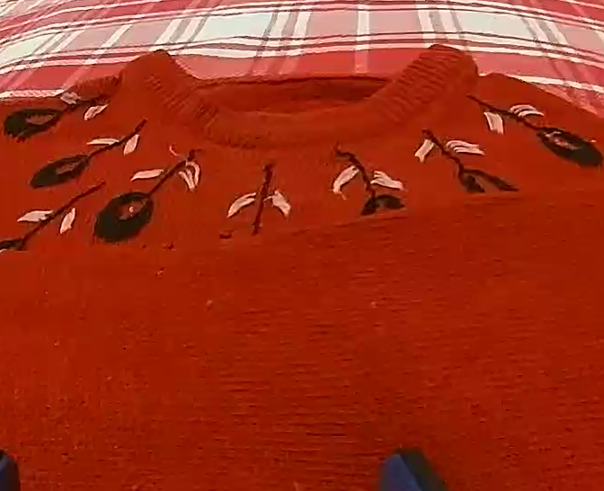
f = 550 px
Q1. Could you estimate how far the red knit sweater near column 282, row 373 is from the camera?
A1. The red knit sweater near column 282, row 373 sits about 0.135 m away.

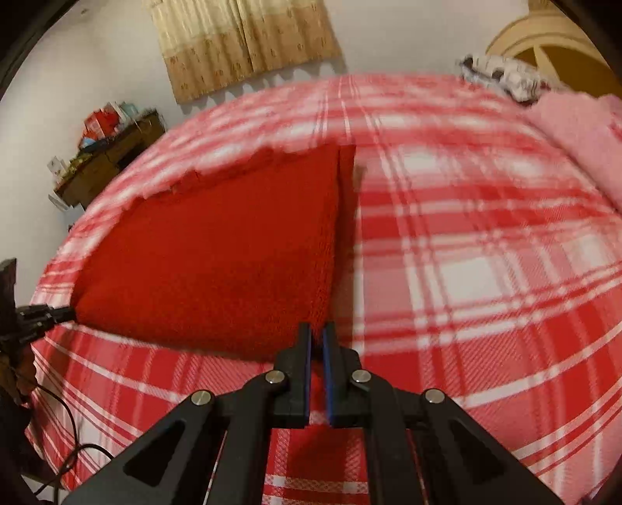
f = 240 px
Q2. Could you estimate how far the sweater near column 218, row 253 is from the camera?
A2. The sweater near column 218, row 253 sits about 0.192 m away.

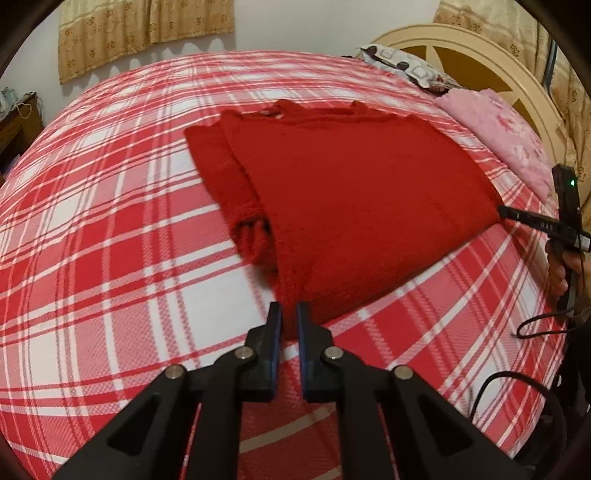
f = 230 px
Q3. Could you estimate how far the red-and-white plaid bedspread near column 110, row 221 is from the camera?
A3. The red-and-white plaid bedspread near column 110, row 221 sits about 0.156 m away.

